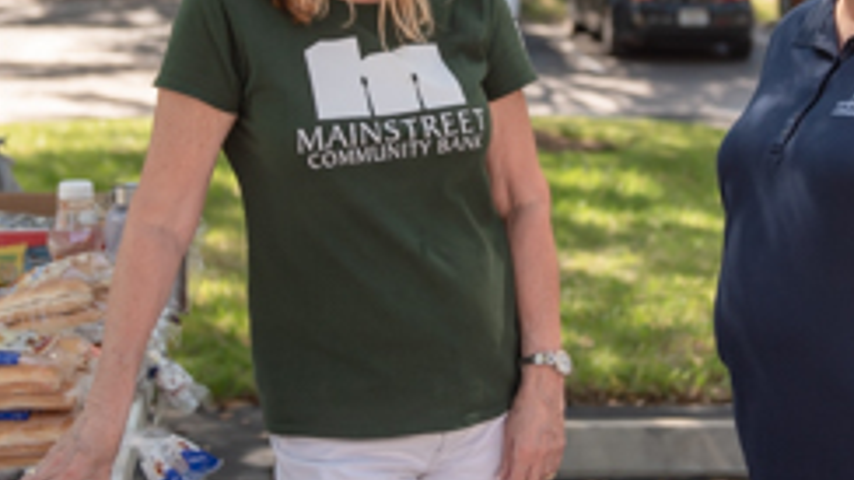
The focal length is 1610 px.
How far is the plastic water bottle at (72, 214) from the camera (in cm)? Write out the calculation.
Edges: (75, 179), (75, 254)
Real span ≈ 16.6 cm
Span in pixels = 254 − 179 = 75 px
Distance = focal length × real span / span in pixels = 1610 × 16.6 / 75 = 356.3 cm
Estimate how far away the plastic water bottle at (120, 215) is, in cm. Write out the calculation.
Edges: (130, 181), (107, 254)
Real span ≈ 16.7 cm
Span in pixels = √((130 − 107)² + (254 − 181)²) = 77 px
Distance = focal length × real span / span in pixels = 1610 × 16.7 / 77 = 349.2 cm
